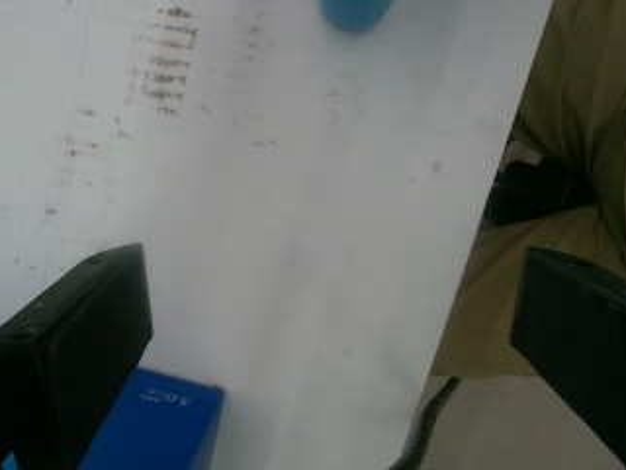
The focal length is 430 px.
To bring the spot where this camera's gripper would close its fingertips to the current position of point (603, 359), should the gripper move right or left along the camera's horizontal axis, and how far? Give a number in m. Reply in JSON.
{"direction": "right", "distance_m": 0.045}

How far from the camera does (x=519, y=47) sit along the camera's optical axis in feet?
0.94

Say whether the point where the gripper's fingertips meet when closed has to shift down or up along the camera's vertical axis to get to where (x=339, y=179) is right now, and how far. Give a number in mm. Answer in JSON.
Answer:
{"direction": "up", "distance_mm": 46}

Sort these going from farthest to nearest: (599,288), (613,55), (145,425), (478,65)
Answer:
(613,55) > (478,65) > (145,425) > (599,288)

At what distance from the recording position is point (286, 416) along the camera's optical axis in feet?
1.06

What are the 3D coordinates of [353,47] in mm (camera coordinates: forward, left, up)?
(287, -26, 125)

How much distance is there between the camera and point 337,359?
31.5 centimetres

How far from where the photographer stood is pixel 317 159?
29.7cm

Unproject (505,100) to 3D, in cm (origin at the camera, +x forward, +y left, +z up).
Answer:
(28.9, -12.8, 8.9)

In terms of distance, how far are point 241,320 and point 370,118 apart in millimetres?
171

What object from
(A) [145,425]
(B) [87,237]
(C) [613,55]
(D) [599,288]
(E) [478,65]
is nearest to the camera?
(D) [599,288]

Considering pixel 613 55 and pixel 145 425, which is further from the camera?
pixel 613 55

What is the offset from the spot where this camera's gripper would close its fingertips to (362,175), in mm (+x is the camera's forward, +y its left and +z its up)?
(184, -31, 49)

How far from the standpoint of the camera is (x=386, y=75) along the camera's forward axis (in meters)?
0.29

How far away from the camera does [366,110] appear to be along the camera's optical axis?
29.2cm

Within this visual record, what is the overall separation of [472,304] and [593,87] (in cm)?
22.6

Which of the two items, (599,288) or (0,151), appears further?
(0,151)

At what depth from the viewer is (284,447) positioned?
12.83 inches

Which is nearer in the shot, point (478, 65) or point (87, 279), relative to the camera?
point (87, 279)

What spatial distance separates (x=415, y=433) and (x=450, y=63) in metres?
0.27

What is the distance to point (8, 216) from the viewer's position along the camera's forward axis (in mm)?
307

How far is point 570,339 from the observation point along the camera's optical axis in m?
0.08

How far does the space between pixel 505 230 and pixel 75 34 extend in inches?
16.52

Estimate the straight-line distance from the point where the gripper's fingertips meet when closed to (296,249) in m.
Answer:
0.19

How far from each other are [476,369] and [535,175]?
25.9 centimetres

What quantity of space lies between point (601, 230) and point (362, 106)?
28.7 cm

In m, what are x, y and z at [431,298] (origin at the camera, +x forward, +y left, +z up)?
(0.308, -0.084, -0.045)
